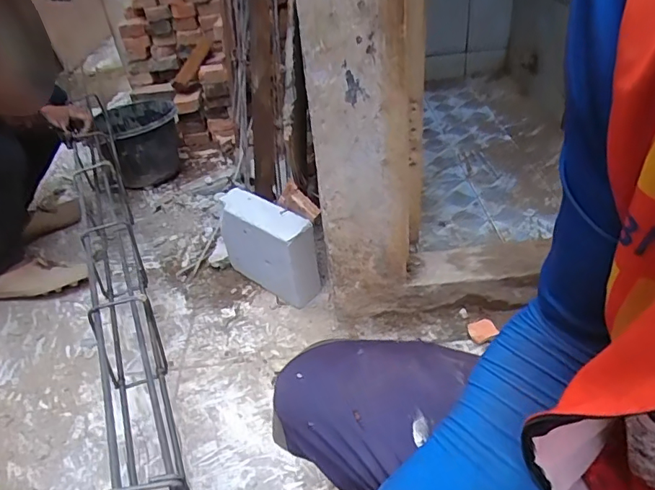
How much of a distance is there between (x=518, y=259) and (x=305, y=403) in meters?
0.67

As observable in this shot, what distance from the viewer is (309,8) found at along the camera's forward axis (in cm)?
66.3

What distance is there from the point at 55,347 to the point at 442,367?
0.91 m

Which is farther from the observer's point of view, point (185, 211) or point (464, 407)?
point (185, 211)

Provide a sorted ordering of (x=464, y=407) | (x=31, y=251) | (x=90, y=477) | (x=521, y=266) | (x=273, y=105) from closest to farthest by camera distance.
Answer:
(x=464, y=407) < (x=90, y=477) < (x=521, y=266) < (x=273, y=105) < (x=31, y=251)

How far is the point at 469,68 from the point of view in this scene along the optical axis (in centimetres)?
196.3

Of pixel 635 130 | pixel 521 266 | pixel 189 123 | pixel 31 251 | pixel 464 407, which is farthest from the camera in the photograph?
pixel 189 123

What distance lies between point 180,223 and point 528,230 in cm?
91.9

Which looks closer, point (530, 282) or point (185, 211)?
point (530, 282)

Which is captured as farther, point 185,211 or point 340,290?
point 185,211

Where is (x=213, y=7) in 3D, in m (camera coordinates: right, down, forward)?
(-0.373, -0.776, 1.607)

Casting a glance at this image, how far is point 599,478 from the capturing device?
1.146 ft

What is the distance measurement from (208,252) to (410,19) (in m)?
0.77

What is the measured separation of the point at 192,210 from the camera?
1404 millimetres

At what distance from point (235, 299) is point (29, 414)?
0.45m

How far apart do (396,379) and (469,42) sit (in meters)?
1.80

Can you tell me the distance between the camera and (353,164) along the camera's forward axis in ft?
2.64

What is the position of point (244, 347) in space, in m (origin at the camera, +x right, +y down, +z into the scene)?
(-0.169, 0.210, 1.005)

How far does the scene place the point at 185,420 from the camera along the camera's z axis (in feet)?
2.91

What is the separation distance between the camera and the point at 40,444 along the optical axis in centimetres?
86.6

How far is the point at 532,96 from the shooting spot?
1.83 metres

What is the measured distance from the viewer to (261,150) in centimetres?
121.9

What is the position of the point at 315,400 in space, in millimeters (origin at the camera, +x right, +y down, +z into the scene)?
(-12, 156, 493)
